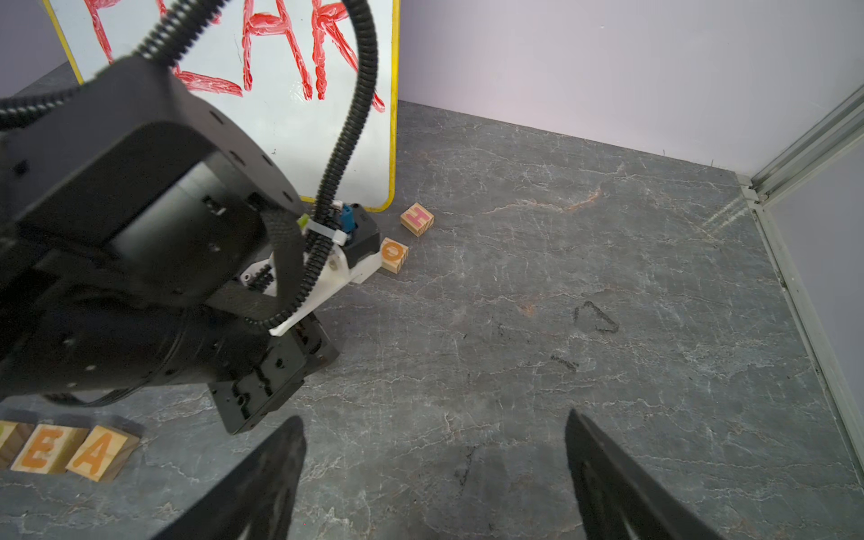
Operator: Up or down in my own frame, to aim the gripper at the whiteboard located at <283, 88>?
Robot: up
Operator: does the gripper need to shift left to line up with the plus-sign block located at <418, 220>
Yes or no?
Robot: yes
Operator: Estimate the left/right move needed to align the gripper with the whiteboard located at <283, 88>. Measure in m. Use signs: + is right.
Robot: -0.156
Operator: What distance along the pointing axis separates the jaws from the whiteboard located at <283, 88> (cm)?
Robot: 28.5
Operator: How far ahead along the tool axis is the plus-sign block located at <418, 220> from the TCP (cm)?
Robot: 29.2
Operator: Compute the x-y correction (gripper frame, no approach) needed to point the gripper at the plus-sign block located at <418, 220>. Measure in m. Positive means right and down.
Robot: -0.021, 0.033
